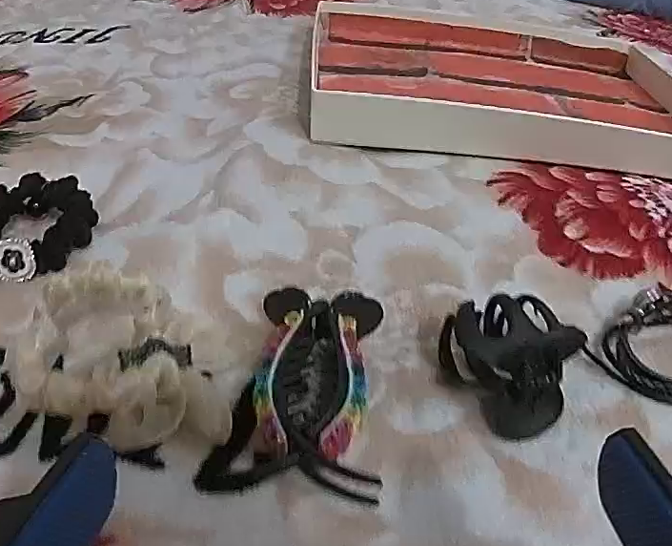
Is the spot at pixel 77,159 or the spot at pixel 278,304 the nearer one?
spot at pixel 278,304
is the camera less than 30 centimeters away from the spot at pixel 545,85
No
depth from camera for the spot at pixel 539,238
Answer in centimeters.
30.6
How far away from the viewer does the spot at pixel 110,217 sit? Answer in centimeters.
29.3
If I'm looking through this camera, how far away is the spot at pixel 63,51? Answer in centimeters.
49.7
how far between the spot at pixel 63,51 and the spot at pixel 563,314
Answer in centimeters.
49.7
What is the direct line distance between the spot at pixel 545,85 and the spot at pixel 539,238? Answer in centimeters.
24.5
